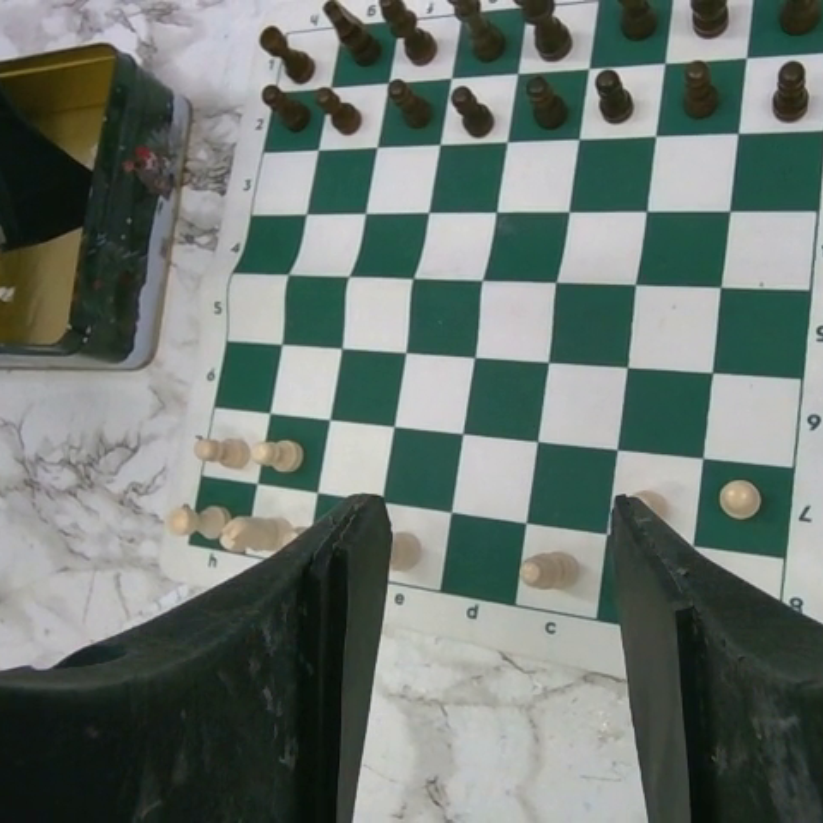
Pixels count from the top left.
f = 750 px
approach-axis distance from the fingertips to the chessboard located at (532, 300):
19 cm
approach-axis distance from the fingertips to the small cream turned-wood pawn located at (552, 570):
7 cm
the chessboard located at (532, 300) side-to-side offset from the gripper axis:
1 cm to the right
the small cream turned-wood pawn located at (552, 570) lateral offset from the gripper axis:
2 cm to the right
